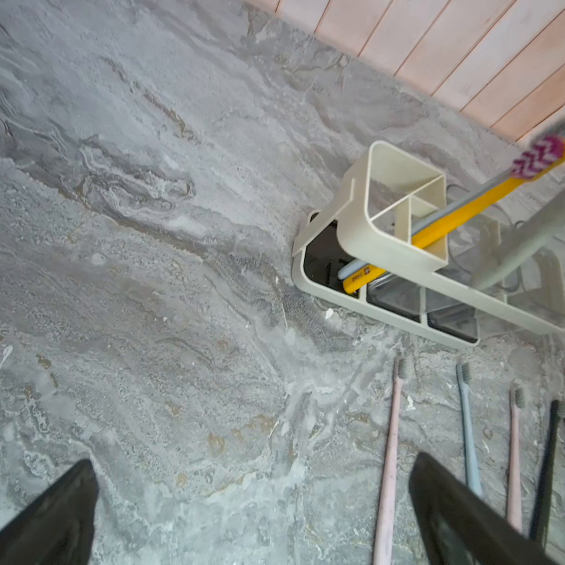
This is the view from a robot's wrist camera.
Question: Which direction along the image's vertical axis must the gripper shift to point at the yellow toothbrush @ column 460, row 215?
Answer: Up

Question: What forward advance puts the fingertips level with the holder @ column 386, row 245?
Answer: About 14.7 cm

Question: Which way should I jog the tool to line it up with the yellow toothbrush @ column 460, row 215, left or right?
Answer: Right

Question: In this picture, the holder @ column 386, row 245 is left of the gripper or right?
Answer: Right

